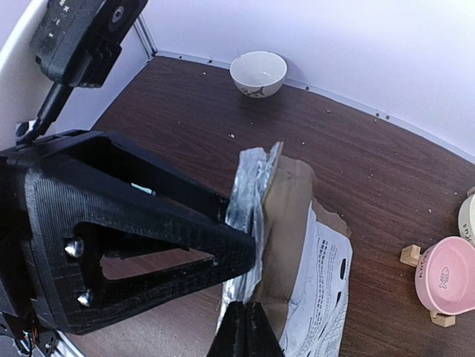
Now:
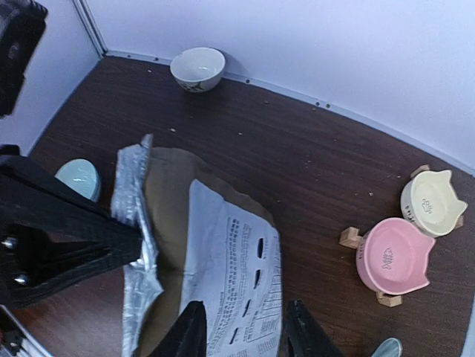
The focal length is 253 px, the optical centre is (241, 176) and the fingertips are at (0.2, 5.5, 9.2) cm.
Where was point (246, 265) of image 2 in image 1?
[330, 288]
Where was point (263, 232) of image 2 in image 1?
[346, 252]
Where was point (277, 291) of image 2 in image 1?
[344, 311]
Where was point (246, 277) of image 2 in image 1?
[330, 300]
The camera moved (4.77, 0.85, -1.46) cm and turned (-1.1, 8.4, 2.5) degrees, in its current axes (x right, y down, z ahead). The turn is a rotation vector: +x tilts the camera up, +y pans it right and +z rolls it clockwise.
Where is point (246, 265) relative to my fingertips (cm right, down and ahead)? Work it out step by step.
Match in image 1: (330, 288)
Lens distortion: too large to triangulate
Depth by eye ≈ 18.8 cm
Right of the camera ≈ 0.4 cm
Down from the camera ≈ 6.9 cm
From the fingertips = (right, down, depth) − fingertips = (0.4, 6.9, 18.8) − (0.2, 5.5, 9.2) = (0.2, 1.4, 9.6) cm
Between the fingers? no
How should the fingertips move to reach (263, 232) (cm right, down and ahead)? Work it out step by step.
Match in image 1: (346, 252)
Lens distortion: too large to triangulate
Depth by eye ≈ 22.6 cm
Right of the camera = (x − centre x) × depth ÷ focal length = (263 − 241) × 22.6 ÷ 253 = 2.0 cm
Down from the camera = (y − centre y) × depth ÷ focal length = (232 − 176) × 22.6 ÷ 253 = 5.0 cm
From the fingertips = (right, down, depth) − fingertips = (2.0, 5.0, 22.6) − (0.2, 5.5, 9.2) = (1.8, -0.5, 13.4) cm
Between the fingers? no
